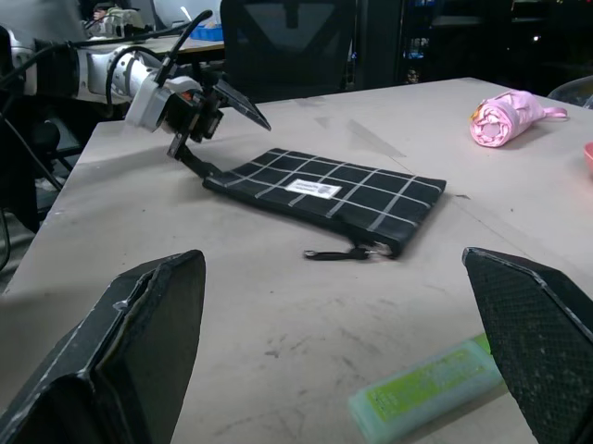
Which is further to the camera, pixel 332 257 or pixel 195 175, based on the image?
pixel 195 175

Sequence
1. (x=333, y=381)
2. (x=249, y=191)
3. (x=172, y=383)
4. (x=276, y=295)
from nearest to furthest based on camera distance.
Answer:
(x=172, y=383), (x=333, y=381), (x=276, y=295), (x=249, y=191)

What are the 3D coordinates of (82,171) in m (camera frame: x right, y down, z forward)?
(-0.267, -0.065, 0.464)

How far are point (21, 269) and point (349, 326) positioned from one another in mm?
272

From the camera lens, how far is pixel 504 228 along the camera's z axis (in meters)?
0.314

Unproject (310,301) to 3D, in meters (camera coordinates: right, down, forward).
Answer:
(0.013, 0.054, 0.248)

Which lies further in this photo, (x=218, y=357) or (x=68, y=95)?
(x=68, y=95)

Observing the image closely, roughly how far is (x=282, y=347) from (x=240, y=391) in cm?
3.6

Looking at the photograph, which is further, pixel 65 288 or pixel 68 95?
pixel 68 95

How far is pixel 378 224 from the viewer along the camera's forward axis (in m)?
0.303

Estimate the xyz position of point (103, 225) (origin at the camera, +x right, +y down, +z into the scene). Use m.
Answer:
(-0.182, 0.003, 0.351)

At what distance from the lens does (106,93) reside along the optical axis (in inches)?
16.16

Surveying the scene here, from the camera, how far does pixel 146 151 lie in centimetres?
51.7

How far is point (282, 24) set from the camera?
3.686 feet

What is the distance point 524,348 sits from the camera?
2.97 inches

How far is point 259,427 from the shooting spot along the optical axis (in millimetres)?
176

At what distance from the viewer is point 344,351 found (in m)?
0.212

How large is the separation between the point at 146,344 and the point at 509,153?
49.8 centimetres

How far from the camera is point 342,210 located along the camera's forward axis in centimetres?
32.3

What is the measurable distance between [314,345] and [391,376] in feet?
0.156

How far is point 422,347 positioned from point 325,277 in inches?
3.30

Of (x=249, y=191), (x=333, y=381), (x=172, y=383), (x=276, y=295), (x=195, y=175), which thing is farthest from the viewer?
(x=195, y=175)
